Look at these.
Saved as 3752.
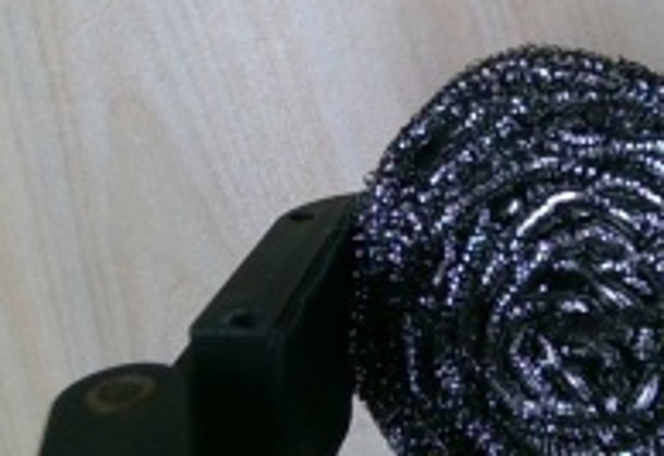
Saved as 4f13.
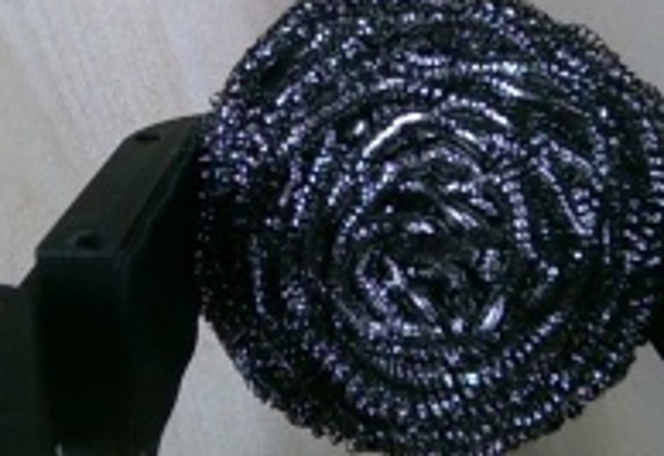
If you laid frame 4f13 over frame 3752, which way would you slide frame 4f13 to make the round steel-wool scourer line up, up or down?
down
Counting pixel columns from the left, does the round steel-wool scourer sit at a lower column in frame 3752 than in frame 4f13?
no
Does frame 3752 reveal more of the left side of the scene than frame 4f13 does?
yes
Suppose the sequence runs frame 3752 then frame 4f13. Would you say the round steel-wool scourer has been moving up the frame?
yes
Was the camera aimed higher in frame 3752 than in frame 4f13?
yes
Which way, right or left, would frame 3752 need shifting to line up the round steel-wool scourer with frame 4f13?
left
